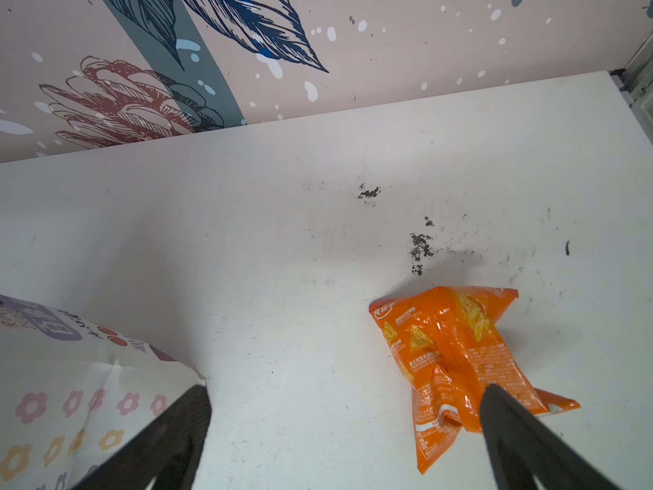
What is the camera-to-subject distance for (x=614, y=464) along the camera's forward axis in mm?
204

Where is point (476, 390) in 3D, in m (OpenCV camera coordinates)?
(0.114, 0.102, 0.200)

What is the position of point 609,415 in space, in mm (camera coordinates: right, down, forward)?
(238, 134, 215)

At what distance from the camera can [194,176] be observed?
0.407 m

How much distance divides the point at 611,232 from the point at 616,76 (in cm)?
24.4

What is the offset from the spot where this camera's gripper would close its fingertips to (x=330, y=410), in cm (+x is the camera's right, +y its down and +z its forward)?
(-0.1, 9.7, 16.7)

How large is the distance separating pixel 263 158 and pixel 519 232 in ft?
1.099

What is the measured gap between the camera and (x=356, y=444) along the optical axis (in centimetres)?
24.7

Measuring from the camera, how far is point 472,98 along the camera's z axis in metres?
0.363

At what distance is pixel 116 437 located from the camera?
0.717 feet

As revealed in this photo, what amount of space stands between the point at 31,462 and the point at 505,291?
0.319 metres

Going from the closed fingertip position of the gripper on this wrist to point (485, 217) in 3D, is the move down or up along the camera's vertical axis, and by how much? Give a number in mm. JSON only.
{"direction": "up", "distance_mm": 79}

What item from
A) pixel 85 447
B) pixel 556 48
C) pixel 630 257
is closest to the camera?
pixel 85 447

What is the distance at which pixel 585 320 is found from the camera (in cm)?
24.2

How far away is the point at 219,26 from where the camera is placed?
332 millimetres

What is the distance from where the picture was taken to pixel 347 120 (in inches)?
15.43

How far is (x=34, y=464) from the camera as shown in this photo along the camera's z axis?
0.560 feet

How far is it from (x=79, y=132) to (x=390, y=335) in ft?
1.841

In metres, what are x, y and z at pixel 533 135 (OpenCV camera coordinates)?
(0.261, -0.129, 0.324)

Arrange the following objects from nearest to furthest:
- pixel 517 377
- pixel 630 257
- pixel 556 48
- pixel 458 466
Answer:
pixel 517 377 < pixel 458 466 < pixel 630 257 < pixel 556 48

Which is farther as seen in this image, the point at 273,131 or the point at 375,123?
the point at 273,131

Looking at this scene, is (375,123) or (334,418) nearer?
(334,418)

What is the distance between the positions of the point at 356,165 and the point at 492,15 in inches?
9.00

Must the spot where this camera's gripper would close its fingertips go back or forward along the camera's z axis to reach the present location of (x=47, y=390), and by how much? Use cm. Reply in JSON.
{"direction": "forward", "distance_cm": 8.2}

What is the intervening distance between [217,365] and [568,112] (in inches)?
19.90

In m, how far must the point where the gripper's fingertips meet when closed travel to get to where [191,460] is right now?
0.049

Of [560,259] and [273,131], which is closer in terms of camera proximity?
[560,259]
